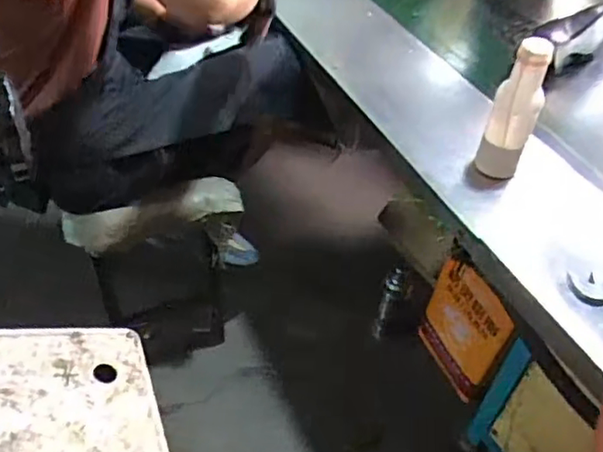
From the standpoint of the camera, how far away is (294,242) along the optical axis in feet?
5.196

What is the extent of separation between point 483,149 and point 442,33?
1.389 metres

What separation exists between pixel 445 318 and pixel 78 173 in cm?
86.0

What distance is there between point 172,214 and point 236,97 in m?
0.271

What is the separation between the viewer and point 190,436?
1272 mm

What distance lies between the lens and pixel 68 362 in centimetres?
53.3

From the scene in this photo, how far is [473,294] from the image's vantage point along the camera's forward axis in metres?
1.260

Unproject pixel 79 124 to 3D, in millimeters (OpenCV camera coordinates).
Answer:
(-380, -175, 1015)

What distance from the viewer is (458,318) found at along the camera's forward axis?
1.352 meters

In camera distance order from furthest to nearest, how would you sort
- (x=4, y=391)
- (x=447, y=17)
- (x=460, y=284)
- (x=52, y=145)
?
1. (x=447, y=17)
2. (x=460, y=284)
3. (x=52, y=145)
4. (x=4, y=391)

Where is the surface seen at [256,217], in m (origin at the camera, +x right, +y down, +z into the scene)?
(-0.113, -0.023, 1.498)

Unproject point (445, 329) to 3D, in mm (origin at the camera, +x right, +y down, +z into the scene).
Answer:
(338, 243, 1394)

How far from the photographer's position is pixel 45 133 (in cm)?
100.4

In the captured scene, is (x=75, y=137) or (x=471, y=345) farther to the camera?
(x=471, y=345)

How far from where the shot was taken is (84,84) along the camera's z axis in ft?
3.179

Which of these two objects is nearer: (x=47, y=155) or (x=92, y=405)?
(x=92, y=405)

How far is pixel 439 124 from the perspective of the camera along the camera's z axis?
1715 millimetres

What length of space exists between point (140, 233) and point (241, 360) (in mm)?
472

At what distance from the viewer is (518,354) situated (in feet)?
3.531

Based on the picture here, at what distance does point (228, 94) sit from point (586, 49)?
2.467 feet

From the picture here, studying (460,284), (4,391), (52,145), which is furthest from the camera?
(460,284)

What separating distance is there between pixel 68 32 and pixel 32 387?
575 millimetres

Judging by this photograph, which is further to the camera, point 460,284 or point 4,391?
point 460,284
